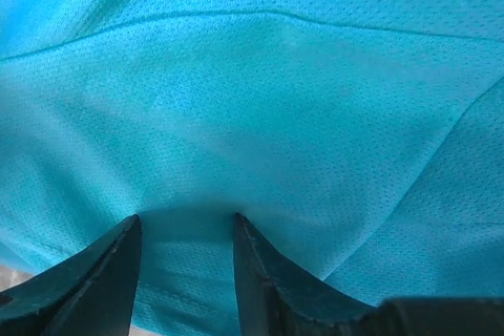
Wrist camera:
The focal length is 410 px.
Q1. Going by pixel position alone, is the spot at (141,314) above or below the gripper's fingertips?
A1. The spot at (141,314) appears below the gripper's fingertips in the picture.

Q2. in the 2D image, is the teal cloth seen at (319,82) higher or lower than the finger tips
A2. The teal cloth seen at (319,82) is higher in the 2D image.

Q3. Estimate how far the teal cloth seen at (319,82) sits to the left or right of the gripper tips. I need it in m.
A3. Estimate: 0.04 m right.

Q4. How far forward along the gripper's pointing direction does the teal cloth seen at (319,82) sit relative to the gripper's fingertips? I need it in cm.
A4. The teal cloth seen at (319,82): 1 cm.

